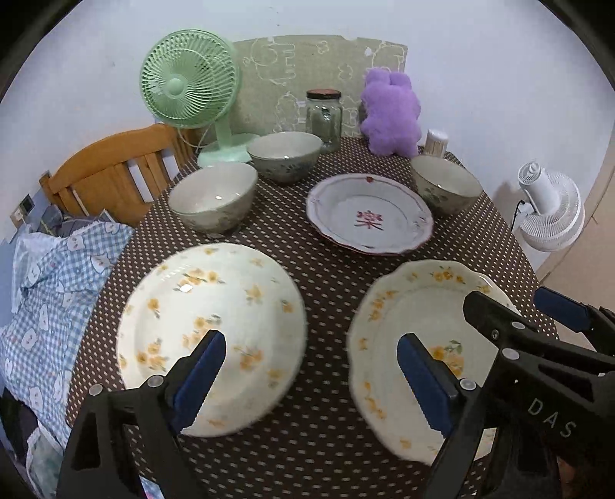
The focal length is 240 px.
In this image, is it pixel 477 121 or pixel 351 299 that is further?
pixel 477 121

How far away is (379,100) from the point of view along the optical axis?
407 millimetres

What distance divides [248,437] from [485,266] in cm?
36.9

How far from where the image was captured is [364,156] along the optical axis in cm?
47.6

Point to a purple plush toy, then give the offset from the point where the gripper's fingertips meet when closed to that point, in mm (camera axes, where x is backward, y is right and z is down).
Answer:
(390, 111), offset (-280, 175, -372)

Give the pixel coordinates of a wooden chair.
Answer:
[115, 169]

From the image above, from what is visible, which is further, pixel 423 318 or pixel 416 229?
pixel 416 229

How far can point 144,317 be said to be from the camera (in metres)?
0.213

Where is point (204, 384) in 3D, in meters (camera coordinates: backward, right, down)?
(-0.082, -0.043, 0.049)

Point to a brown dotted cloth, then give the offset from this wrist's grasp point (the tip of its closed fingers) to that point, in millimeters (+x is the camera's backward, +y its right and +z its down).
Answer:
(331,269), offset (-152, 25, -32)

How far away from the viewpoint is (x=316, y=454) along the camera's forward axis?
158 millimetres

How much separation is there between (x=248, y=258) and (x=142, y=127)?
2.140ft

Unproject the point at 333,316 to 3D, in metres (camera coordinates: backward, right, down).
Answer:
(-0.245, 0.025, 0.052)

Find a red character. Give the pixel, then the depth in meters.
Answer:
(369,215), 0.336 meters

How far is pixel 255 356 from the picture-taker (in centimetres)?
20.4

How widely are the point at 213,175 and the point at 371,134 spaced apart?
34.9cm

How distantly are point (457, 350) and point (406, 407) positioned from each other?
0.296ft

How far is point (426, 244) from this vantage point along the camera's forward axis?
30.9cm

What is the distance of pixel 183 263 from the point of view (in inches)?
9.93

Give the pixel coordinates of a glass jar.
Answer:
(324, 115)

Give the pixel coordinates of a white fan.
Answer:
[550,207]

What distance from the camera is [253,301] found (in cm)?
24.2

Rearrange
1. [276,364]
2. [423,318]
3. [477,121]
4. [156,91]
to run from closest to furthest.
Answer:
[276,364] < [423,318] < [156,91] < [477,121]
